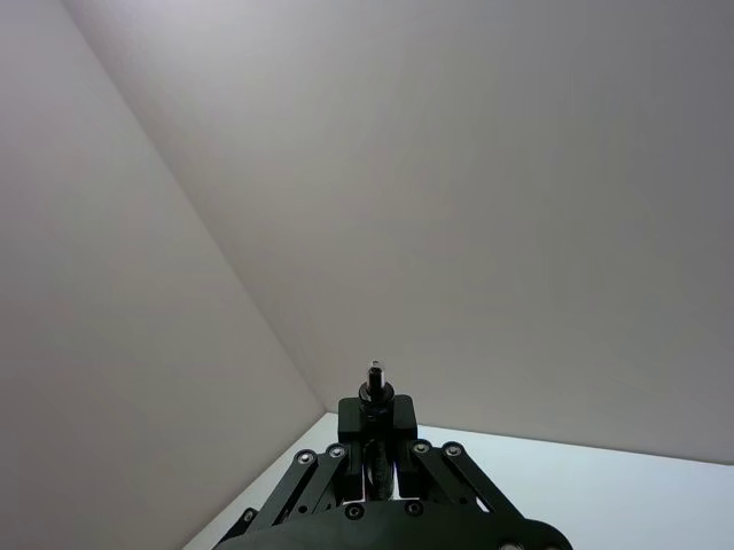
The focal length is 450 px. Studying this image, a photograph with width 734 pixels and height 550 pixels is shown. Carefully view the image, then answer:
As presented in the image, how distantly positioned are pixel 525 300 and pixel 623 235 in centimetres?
13.3

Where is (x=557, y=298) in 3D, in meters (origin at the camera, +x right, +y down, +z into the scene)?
(0.201, 0.025, 0.479)

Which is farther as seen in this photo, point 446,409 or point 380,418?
point 446,409

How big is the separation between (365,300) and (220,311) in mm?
319

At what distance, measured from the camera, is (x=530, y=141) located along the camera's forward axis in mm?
406

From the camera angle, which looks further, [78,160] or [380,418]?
[78,160]

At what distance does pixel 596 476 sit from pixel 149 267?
733mm

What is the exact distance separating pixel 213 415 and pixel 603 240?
2.301 ft

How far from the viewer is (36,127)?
0.677 meters

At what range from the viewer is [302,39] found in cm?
49.5

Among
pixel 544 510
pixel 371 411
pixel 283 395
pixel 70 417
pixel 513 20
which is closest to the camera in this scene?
pixel 371 411

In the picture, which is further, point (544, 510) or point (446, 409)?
point (446, 409)

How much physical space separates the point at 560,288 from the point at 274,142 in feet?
1.338

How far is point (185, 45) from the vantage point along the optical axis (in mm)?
615

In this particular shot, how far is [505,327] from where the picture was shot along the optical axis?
54.5 centimetres

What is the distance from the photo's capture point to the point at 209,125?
678mm

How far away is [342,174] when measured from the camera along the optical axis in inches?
22.45

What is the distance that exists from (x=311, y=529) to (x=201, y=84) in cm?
66.9

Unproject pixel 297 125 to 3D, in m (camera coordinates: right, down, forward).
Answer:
(-0.091, -0.190, 0.570)

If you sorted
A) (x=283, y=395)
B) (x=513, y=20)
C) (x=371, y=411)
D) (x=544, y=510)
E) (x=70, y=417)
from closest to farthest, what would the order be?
(x=371, y=411), (x=513, y=20), (x=544, y=510), (x=70, y=417), (x=283, y=395)

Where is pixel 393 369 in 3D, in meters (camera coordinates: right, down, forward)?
(0.040, 0.153, 0.729)

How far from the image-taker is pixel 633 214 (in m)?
0.389

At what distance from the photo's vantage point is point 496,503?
127mm
